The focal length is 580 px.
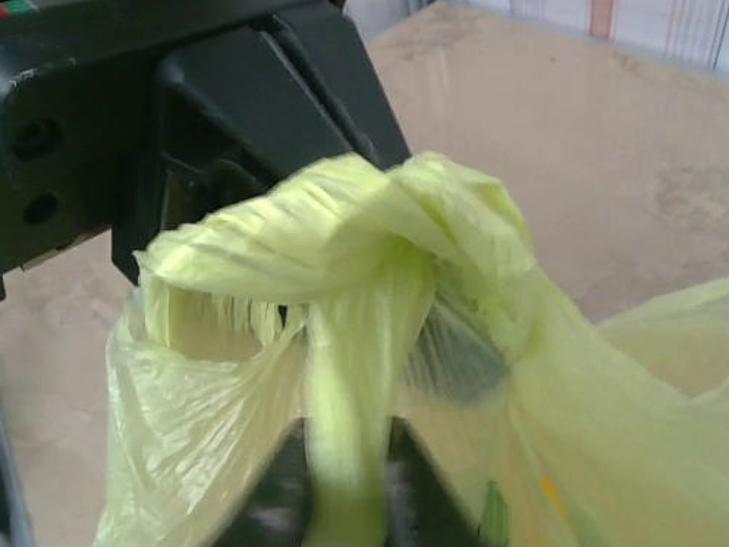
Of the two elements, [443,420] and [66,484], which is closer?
[443,420]

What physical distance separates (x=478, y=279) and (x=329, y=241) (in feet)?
0.095

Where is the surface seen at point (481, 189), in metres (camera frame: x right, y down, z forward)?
(0.019, -0.014, 0.093)

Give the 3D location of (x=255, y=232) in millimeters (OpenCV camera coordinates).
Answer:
(-16, -6, 85)

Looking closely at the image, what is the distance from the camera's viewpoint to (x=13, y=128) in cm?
8.1

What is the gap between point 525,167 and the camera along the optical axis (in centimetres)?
54.0

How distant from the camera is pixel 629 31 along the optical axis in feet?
2.166

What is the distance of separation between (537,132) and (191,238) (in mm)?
539

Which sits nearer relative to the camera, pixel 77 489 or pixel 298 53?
pixel 298 53

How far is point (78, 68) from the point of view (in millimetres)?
83

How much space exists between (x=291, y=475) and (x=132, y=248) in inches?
2.84

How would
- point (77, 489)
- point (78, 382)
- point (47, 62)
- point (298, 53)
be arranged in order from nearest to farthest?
point (47, 62) < point (298, 53) < point (77, 489) < point (78, 382)

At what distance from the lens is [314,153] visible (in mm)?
99

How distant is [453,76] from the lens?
0.674 metres

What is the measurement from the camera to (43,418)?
464 millimetres

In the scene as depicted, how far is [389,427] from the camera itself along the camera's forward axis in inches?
3.42

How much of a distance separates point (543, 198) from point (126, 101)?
45.8 cm

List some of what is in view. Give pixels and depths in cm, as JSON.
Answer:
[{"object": "knot", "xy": [386, 236], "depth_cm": 9.0}]
